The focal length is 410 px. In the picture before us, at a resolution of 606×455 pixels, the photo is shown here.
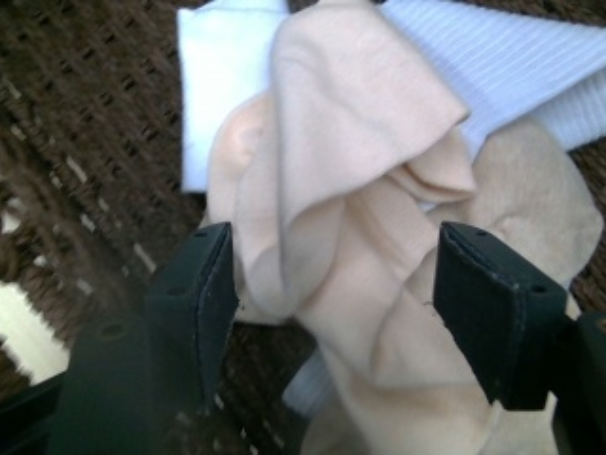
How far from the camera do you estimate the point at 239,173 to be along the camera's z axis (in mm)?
160

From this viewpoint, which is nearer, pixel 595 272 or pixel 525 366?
pixel 525 366

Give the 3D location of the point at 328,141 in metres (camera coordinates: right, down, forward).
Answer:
(0.008, -0.028, 0.132)

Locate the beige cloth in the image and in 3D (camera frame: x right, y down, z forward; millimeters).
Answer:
(353, 217), at (17, -4, 143)

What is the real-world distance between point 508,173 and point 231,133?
0.106m

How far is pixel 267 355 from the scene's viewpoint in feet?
0.595

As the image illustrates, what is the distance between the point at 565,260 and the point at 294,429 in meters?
0.128

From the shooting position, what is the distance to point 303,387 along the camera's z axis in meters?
0.168

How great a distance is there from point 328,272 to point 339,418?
0.222 feet

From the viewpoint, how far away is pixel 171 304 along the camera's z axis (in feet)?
0.222

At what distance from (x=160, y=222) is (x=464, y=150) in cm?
13.1

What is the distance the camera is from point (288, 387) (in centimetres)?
17.0

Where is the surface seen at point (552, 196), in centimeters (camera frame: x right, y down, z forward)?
(8.7, -1.1, 14.5)

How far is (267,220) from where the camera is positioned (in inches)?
5.81

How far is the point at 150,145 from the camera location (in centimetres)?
18.7

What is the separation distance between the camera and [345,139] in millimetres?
132

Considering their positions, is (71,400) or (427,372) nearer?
(71,400)

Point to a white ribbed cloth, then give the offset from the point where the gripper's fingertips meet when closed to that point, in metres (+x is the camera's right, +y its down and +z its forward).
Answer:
(544, 57), offset (0.079, -0.068, 0.036)

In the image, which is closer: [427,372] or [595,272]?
[427,372]
